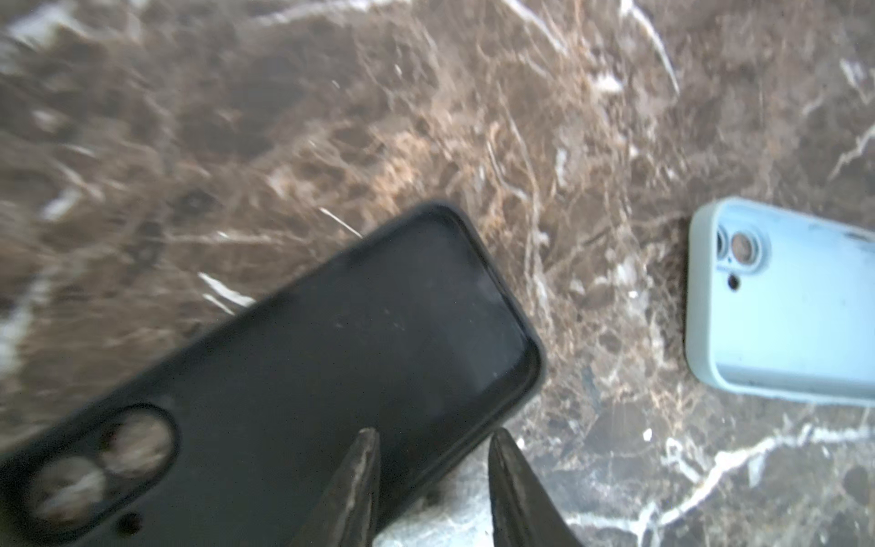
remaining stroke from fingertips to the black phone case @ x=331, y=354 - 1.6 cm.
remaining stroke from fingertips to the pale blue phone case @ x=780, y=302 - 5.5 cm.
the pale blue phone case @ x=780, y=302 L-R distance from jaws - 15.9 cm to the right.
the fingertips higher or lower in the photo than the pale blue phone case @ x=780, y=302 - Lower.
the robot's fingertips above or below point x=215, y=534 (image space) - Above.
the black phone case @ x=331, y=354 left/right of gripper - Left.
